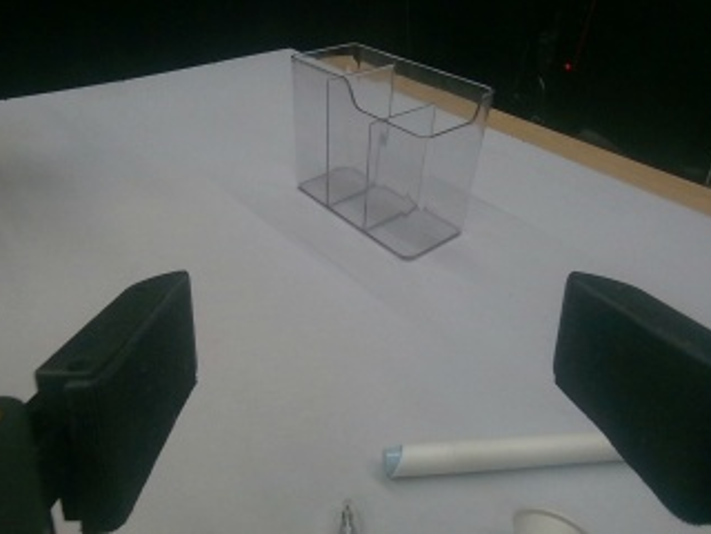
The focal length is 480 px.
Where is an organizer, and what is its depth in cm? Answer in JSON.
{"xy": [389, 143], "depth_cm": 27.8}
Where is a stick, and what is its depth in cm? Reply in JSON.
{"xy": [501, 457], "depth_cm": 20.1}
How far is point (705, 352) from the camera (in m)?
0.066
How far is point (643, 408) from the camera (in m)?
0.075
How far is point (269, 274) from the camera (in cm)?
30.0
